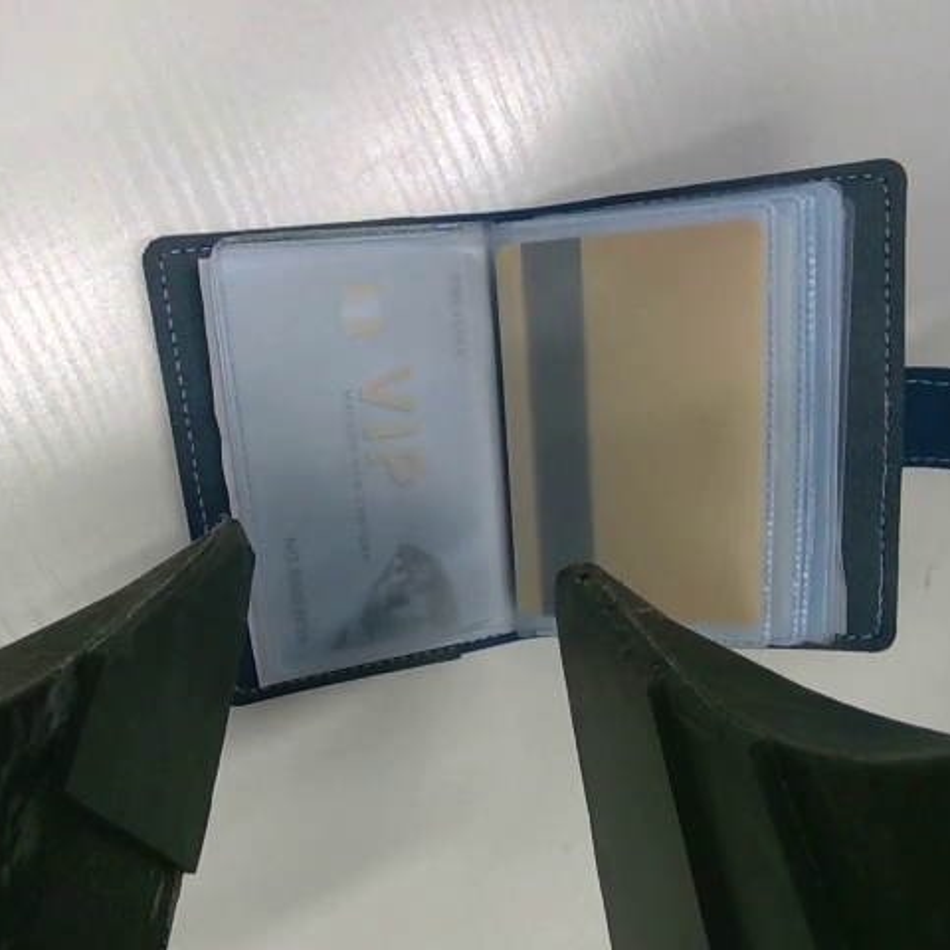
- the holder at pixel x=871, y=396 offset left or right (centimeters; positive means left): -9.4
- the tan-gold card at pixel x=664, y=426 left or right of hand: right
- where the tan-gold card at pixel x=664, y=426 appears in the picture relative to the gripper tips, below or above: above
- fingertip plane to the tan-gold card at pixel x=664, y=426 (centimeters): 3.2
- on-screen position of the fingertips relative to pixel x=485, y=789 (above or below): above
